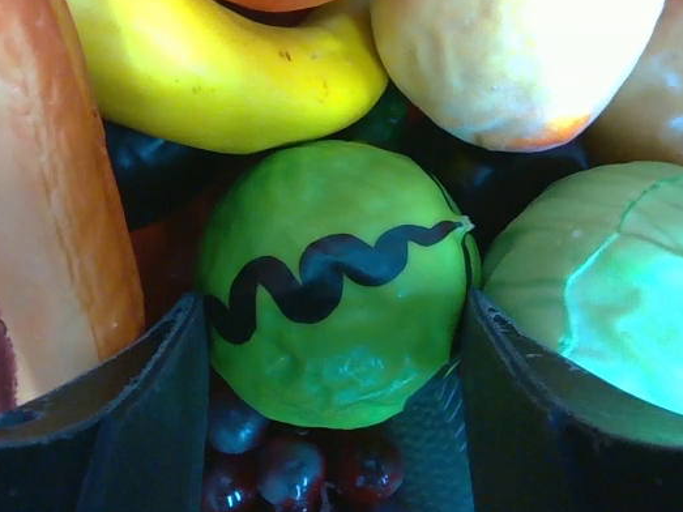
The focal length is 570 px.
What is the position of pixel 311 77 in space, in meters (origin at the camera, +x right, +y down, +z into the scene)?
(-0.007, -0.043, 0.134)

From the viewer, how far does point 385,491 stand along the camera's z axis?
16.8 cm

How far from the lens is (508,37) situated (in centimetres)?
12.6

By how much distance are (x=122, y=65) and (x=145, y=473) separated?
72 millimetres

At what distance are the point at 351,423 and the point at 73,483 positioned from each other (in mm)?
91

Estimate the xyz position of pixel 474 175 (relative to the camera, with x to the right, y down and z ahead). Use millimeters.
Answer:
(39, -24, 165)

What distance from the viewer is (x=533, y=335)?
0.12 metres

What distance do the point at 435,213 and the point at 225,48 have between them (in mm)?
57

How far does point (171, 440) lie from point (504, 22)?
0.356 ft

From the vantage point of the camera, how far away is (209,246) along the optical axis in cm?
13.5

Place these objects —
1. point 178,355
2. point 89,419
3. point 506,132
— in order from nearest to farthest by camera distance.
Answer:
point 89,419, point 178,355, point 506,132

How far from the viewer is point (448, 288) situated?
0.13m

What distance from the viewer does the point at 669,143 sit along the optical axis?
0.508 feet

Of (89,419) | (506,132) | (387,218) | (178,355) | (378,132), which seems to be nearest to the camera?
(89,419)

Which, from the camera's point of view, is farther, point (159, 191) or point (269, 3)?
point (159, 191)

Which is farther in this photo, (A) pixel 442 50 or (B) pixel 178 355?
(A) pixel 442 50

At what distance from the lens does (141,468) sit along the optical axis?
0.209 ft

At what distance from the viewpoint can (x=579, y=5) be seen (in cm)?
12.3

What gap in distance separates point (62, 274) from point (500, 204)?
12.1 centimetres

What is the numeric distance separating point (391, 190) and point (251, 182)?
33 millimetres

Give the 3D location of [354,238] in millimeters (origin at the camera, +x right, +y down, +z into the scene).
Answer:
(3, -4, 119)

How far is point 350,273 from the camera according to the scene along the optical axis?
0.387 ft

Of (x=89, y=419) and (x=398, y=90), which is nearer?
(x=89, y=419)
